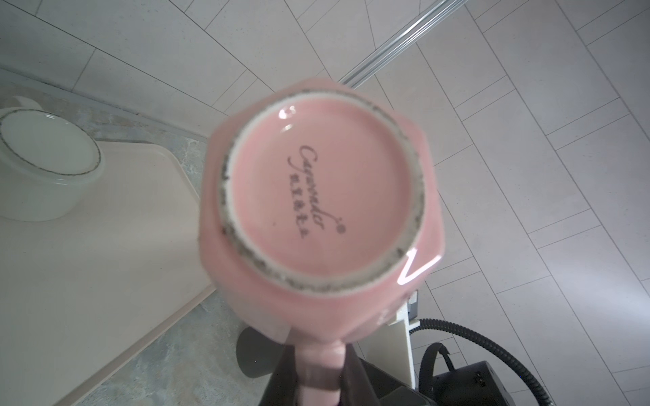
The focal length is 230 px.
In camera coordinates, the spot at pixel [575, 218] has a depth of 0.53 m.
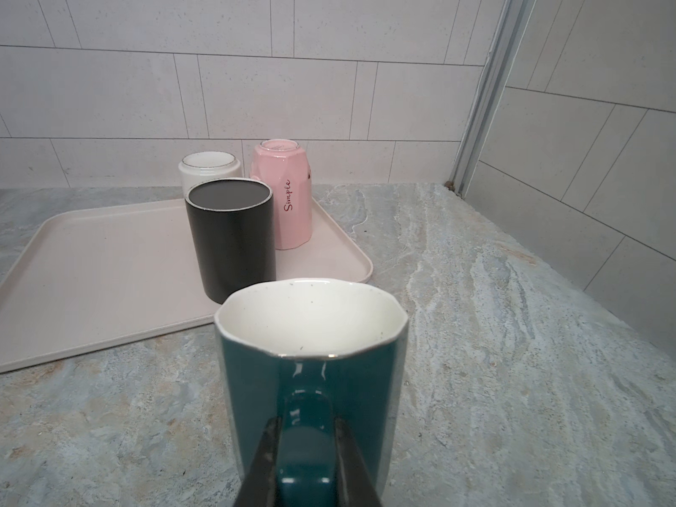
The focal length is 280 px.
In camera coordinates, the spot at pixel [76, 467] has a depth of 0.16 m.
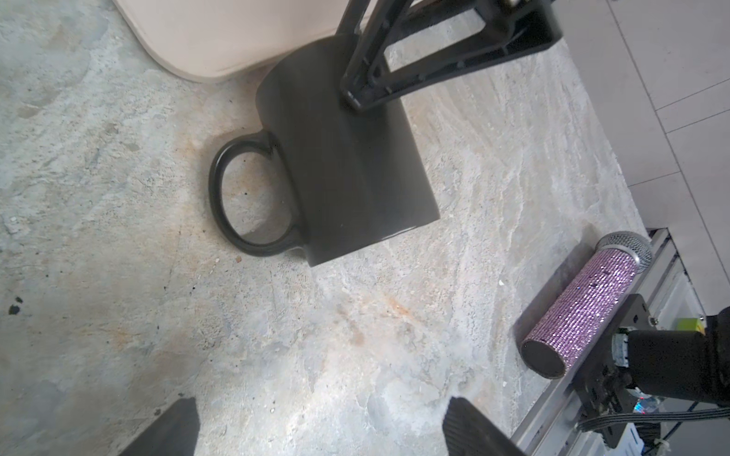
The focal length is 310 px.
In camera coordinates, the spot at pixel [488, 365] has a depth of 0.28 m.
